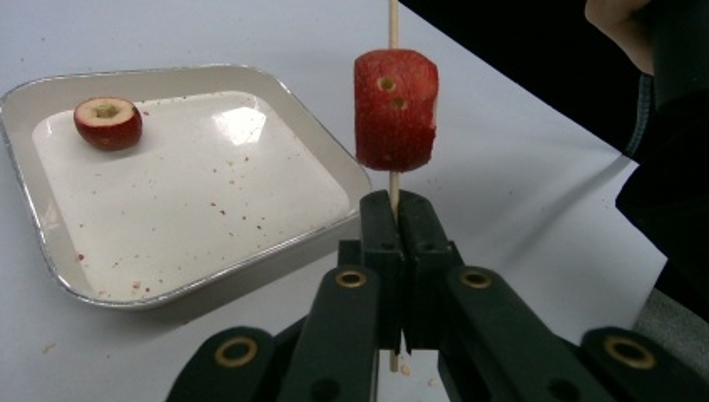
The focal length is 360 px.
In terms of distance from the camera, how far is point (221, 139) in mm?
221

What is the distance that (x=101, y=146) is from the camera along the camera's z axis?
0.182m

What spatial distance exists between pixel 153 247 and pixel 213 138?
8.3cm

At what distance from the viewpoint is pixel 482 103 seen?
382 millimetres

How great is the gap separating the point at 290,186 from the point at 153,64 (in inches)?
5.80

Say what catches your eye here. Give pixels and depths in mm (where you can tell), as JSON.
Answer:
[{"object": "shallow square white tray", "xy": [330, 154], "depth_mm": 230}, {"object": "red-skinned fruit chunk", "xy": [397, 108], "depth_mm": 74}, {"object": "thin wooden skewer", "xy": [393, 20]}]

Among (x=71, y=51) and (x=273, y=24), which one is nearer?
(x=71, y=51)

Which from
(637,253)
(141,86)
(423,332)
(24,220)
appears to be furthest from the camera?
(637,253)

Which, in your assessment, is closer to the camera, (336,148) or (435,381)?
(435,381)

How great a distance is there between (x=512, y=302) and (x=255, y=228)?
0.474ft

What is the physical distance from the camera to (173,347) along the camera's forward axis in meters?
0.139

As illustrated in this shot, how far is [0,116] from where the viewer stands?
0.541 ft

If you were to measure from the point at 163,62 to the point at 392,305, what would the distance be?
0.267m

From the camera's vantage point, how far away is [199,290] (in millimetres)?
157

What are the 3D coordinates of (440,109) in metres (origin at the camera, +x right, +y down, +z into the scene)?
(0.081, -0.086, 0.342)

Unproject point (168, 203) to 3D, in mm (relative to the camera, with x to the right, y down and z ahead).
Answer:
(-92, 1, 179)

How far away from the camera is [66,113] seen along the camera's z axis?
0.199 metres

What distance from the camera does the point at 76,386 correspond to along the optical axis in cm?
12.2
